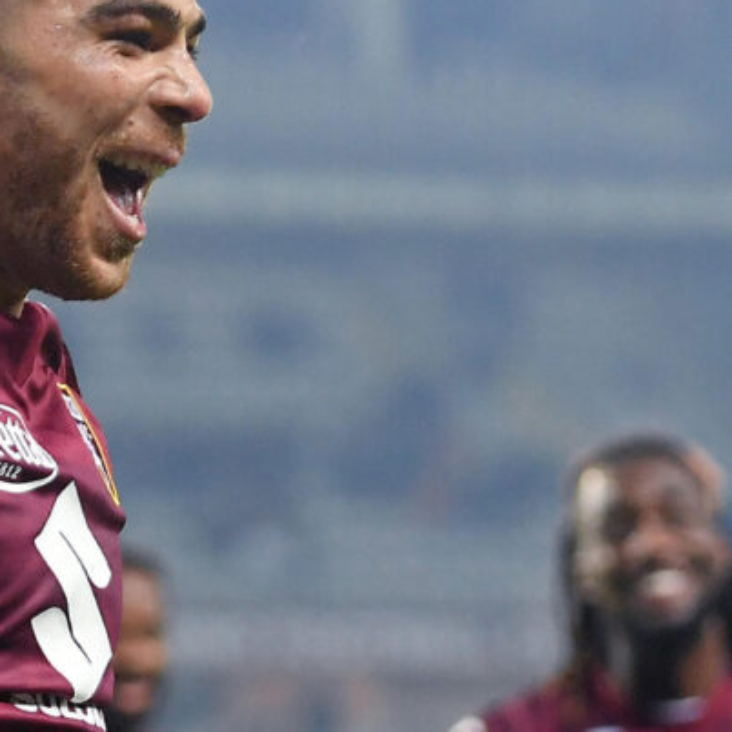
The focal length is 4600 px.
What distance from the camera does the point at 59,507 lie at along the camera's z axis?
392cm

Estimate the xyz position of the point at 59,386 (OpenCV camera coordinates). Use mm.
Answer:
(-287, 20, 4296)

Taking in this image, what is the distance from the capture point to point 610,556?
954 cm

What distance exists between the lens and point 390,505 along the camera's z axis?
48.9 metres

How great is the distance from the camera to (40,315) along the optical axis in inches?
172

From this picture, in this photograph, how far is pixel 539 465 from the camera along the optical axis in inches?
1986

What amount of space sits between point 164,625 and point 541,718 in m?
1.88

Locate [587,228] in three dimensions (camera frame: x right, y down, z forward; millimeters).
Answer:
(2653, -1648, 55234)

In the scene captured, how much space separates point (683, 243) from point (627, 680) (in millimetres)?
46256

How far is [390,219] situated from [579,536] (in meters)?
45.0

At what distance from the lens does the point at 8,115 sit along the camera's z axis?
402cm

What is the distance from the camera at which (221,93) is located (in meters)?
56.0

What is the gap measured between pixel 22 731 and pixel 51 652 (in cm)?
8

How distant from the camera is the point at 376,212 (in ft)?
179

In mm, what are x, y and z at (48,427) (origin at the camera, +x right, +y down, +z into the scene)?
(-282, 54, 4085)

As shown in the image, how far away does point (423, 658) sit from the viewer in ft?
147
